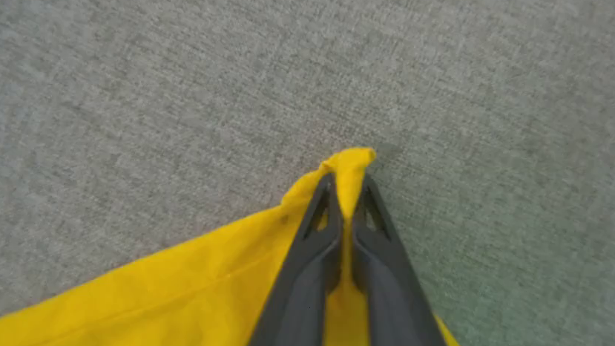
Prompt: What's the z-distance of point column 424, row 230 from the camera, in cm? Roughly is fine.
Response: 11 centimeters

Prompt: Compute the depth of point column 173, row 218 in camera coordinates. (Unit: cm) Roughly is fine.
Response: 11 centimeters

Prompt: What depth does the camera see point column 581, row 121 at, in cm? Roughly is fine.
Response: 10 centimeters

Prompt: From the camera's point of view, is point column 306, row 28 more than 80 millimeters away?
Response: yes

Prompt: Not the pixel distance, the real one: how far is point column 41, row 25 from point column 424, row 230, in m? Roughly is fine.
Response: 0.13 meters

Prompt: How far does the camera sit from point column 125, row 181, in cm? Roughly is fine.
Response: 11 centimeters

